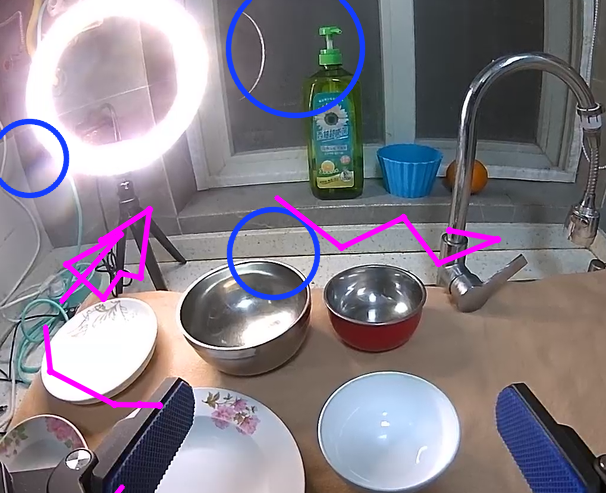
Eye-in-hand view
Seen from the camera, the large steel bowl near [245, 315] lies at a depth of sixteen inches.
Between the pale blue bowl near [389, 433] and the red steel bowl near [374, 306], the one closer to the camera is the pale blue bowl.
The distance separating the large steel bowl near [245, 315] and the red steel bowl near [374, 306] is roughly six inches.
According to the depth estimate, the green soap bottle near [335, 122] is twenty-one inches from the camera.
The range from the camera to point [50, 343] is sixteen inches.
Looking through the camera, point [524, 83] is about twenty-three inches away.
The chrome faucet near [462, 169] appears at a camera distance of fifteen inches.
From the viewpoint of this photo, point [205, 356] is thirteen inches away.
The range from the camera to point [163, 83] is twenty inches.
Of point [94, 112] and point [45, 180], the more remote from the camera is point [45, 180].
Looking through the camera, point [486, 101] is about twenty-four inches away.
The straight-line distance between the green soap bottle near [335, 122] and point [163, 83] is eleven inches.
